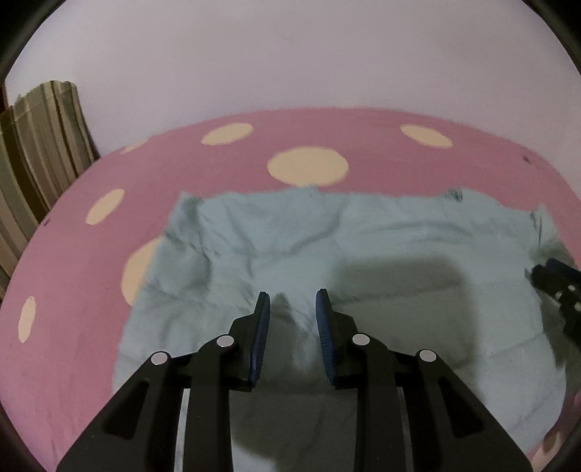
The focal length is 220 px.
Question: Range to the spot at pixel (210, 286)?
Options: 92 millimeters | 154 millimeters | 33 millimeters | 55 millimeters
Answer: 154 millimeters

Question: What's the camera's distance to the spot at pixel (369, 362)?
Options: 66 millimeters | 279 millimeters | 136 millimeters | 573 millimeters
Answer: 66 millimeters

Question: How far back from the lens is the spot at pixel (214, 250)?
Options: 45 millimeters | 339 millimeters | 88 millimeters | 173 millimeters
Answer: 173 millimeters

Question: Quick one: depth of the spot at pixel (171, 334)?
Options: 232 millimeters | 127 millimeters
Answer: 127 millimeters

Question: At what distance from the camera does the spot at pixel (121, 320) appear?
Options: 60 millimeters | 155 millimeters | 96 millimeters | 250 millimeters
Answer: 155 millimeters

